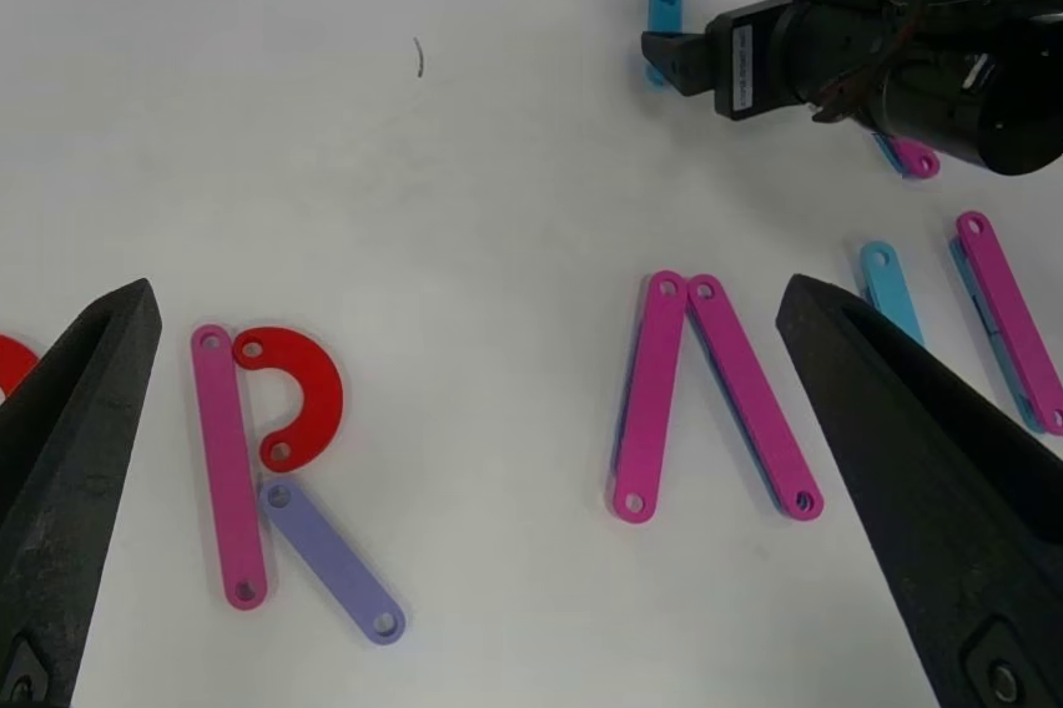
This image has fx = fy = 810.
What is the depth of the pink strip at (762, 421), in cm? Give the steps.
Real size ≈ 13.2 cm
Endpoints: (695, 277), (809, 520)
Apparent size = √((809 − 695)² + (520 − 277)²) = 268 px
Depth = focal length × real size / apparent size = 810 × 13.2 / 268 = 39.9 cm
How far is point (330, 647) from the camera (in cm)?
34.2
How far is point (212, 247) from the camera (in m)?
0.402
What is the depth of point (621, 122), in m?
0.469
